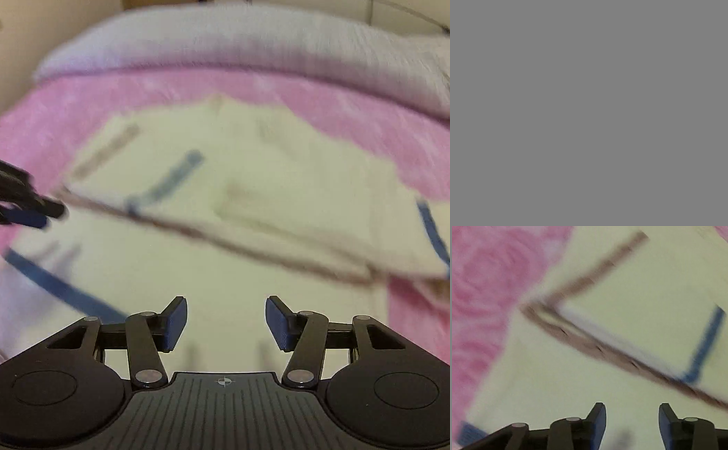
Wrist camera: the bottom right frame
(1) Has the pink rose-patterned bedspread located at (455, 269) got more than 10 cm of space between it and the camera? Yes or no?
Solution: Yes.
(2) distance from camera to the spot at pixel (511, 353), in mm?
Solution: 200
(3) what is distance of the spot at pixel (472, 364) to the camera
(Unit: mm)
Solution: 192
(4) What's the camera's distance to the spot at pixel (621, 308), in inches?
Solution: 9.4
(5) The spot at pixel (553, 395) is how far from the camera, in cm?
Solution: 18.4
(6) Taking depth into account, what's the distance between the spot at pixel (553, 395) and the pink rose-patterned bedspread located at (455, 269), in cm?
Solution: 16.0
